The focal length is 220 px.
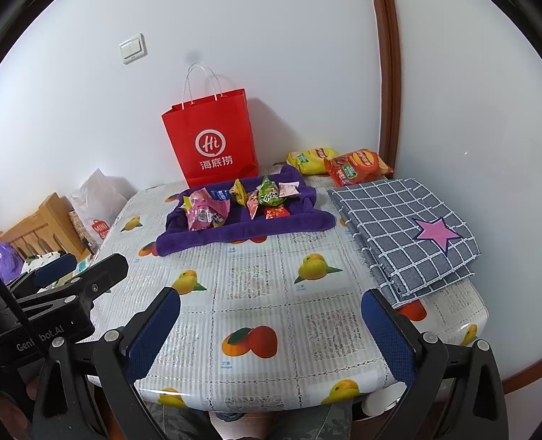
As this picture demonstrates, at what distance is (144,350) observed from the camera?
67 millimetres

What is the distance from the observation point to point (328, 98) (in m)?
0.623

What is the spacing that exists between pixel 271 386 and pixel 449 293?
331mm

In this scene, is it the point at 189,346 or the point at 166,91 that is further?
the point at 166,91

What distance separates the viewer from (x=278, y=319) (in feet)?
1.024

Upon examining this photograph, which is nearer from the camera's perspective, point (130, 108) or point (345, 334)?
point (345, 334)

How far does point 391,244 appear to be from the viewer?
356 millimetres

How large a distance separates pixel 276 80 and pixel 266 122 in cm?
14.5

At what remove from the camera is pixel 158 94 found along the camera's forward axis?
553 mm

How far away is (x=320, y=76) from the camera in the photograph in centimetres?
57.2

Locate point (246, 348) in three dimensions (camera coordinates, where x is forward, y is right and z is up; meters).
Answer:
(0.279, -0.036, -0.187)

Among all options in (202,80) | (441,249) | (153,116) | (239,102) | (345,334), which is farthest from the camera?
(153,116)

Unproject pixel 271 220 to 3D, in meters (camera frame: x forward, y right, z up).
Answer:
(0.452, 0.002, -0.001)

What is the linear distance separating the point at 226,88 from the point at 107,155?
521 mm

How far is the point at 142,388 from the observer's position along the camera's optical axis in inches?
8.71

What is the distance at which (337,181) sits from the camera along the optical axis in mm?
570

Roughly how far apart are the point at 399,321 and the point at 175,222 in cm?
51.1

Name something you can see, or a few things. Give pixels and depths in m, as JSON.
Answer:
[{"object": "pink star", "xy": [438, 233], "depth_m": 0.353}, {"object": "red paper bag", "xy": [211, 141], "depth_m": 0.565}, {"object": "red chip bag", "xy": [358, 166], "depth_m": 0.573}, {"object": "purple towel", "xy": [238, 231], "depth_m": 0.454}, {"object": "yellow chip bag", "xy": [311, 159], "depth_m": 0.641}]
